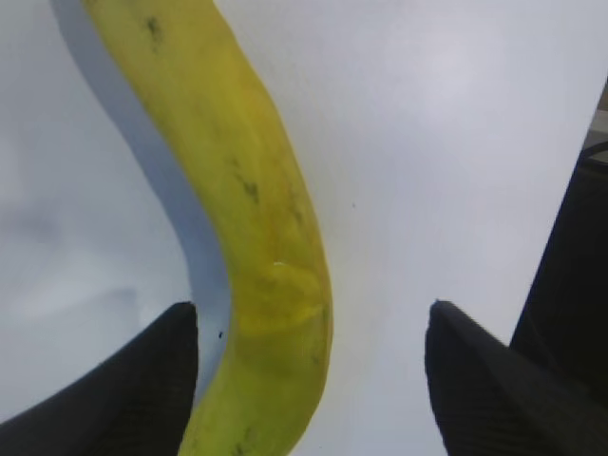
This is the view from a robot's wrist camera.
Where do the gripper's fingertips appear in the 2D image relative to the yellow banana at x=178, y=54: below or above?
below
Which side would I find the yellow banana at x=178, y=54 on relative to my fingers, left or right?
left
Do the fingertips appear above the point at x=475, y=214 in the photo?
no
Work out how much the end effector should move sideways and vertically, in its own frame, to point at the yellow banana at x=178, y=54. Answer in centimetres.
left: 3.6 centimetres / up: 6.7 centimetres
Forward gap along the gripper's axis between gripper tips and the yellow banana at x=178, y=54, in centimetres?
roughly 3.0 centimetres
